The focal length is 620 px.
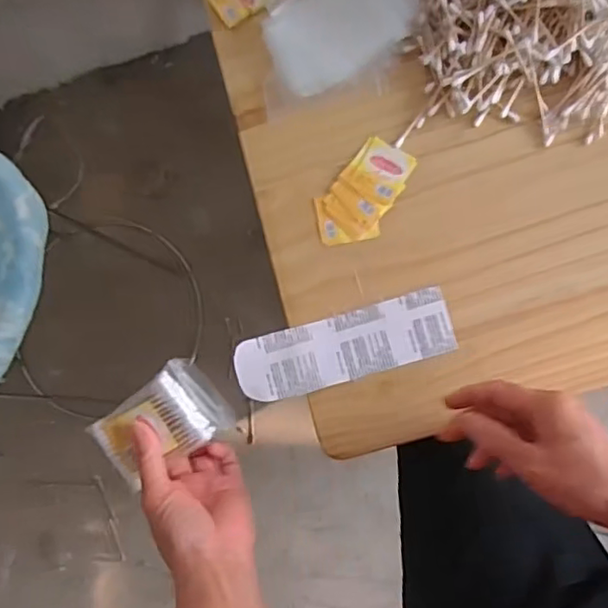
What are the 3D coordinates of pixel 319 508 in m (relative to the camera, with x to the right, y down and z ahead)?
(0.025, 0.325, 0.953)

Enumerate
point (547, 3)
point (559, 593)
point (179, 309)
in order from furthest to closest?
point (179, 309), point (547, 3), point (559, 593)

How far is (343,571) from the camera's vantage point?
0.931 metres

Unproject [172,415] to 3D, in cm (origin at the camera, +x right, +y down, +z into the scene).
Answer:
(-9.4, 8.1, 44.5)

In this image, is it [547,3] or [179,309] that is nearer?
[547,3]

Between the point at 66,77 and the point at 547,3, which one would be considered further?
the point at 66,77

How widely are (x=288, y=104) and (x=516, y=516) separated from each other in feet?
1.218

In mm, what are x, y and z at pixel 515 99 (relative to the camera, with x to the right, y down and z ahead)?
(166, -158, 490)

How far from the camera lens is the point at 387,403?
469 mm

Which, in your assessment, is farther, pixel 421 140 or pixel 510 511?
pixel 421 140

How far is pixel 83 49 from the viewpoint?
1097 mm

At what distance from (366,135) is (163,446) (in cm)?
29.3

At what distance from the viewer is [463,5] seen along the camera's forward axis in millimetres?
491

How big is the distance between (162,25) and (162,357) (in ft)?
1.816

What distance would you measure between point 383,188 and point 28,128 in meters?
0.846

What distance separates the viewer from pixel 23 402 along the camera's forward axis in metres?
1.048

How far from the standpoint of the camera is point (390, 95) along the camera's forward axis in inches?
20.38

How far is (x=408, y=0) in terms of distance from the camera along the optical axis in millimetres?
510

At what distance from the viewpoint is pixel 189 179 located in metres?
1.096

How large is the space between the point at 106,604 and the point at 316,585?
0.356m

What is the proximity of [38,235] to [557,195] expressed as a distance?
20.14 inches

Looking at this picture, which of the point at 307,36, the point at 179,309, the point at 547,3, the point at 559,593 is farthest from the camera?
the point at 179,309

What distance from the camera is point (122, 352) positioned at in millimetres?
1042
